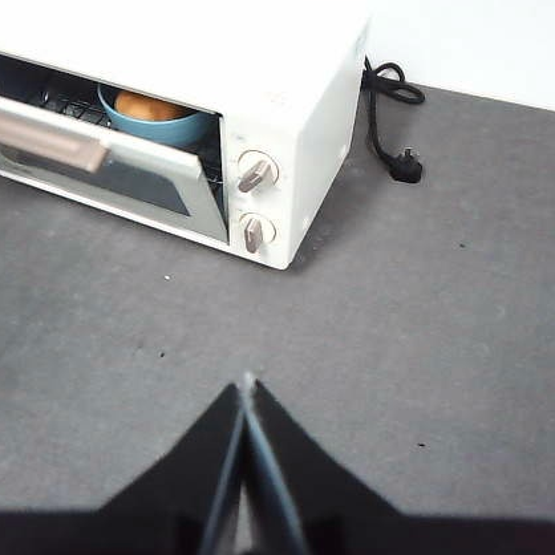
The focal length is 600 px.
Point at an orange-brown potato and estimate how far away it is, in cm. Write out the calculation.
Position in the image: (140, 106)
Edges: (115, 99), (178, 117)
Apparent size = √((178 − 115)² + (117 − 99)²) = 66 px
Real size ≈ 5.8 cm
Distance = focal length × real size / apparent size = 600 × 5.8 / 66 = 52.7 cm
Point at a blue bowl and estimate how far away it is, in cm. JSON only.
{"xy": [178, 133], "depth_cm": 53.4}
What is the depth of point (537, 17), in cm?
73.0
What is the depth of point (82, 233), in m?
0.662
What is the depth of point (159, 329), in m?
0.586
